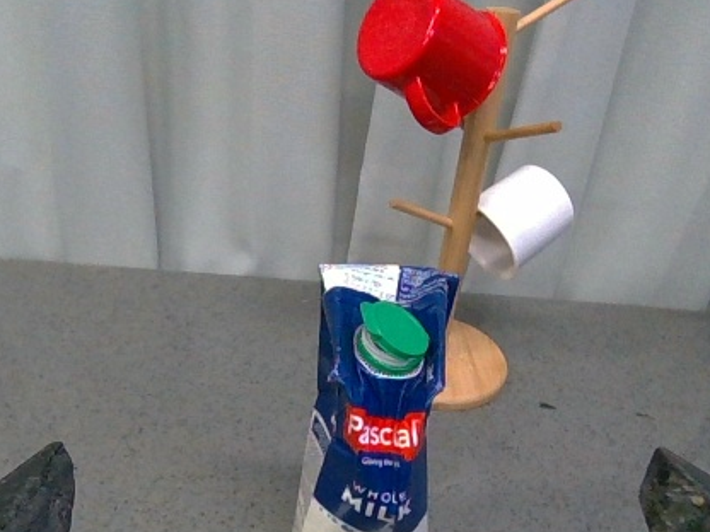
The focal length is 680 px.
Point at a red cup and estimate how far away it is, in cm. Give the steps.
Pixel: (432, 48)
Opposite edges: (391, 89), (469, 6)
Size in the image = √((469 - 391)² + (89 - 6)²) = 114 px
Actual size ≈ 6.7 cm
Distance from the camera = focal length × actual size / size in the image = 680 × 6.7 / 114 = 40.0 cm
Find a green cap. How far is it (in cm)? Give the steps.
Pixel: (395, 341)
Opposite edges: (360, 333), (429, 344)
Size in the image = √((429 - 360)² + (344 - 333)²) = 70 px
Actual size ≈ 3.0 cm
Distance from the camera = focal length × actual size / size in the image = 680 × 3.0 / 70 = 29.1 cm
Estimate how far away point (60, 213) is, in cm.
69.9
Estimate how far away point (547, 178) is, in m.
0.53
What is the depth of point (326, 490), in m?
0.31
